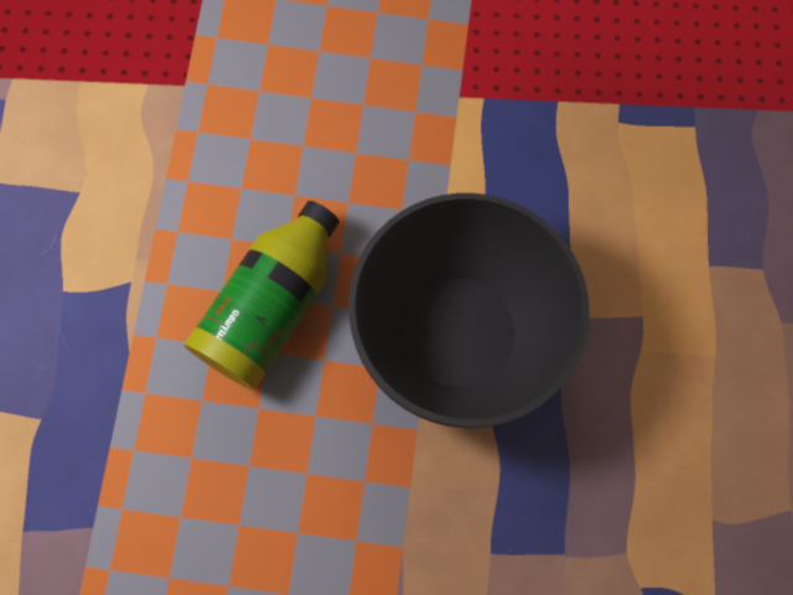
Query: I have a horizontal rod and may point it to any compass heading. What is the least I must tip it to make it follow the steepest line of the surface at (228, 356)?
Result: 16°
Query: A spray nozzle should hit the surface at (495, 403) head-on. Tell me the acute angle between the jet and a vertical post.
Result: 57°
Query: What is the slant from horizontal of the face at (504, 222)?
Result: 78°
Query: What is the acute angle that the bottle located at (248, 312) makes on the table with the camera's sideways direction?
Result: 59°
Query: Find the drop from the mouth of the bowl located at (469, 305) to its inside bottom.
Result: 7.9 cm
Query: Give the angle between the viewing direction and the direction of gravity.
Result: 15°
